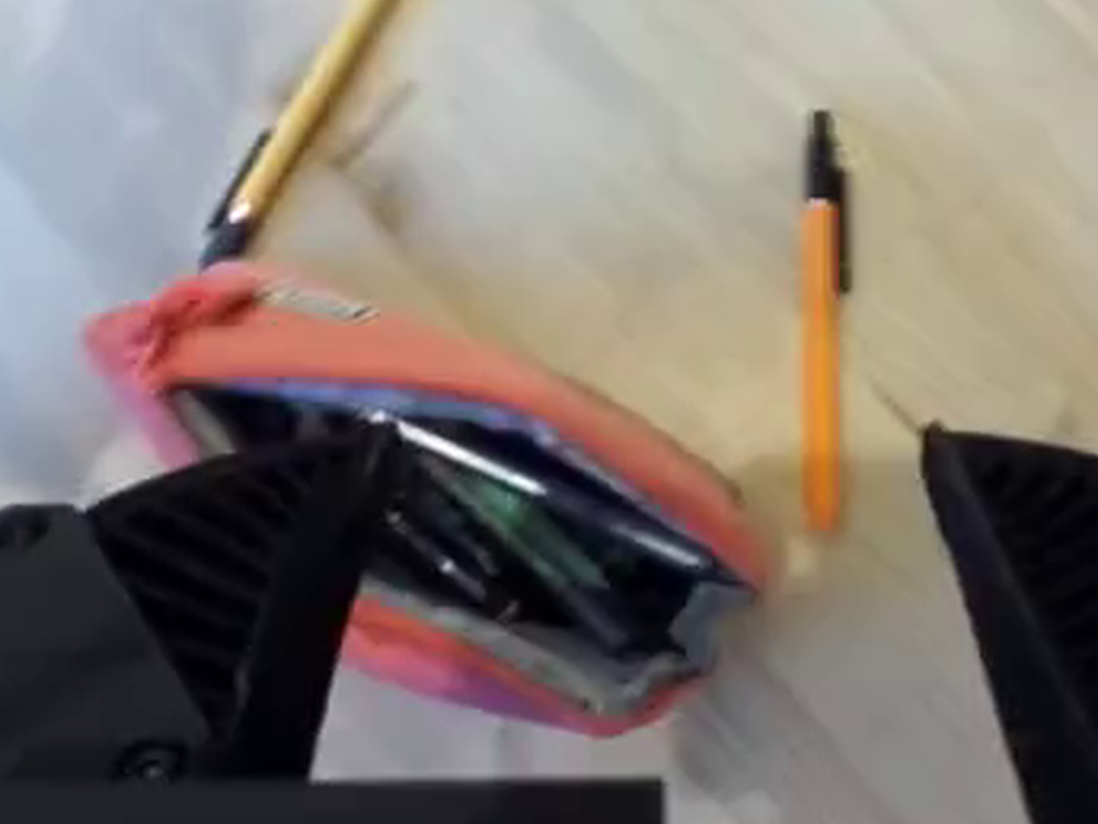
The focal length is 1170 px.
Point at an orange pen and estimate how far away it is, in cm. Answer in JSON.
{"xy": [821, 231], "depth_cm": 40.1}
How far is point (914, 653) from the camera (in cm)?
39.4
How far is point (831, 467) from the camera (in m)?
0.396
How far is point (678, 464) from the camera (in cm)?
34.3
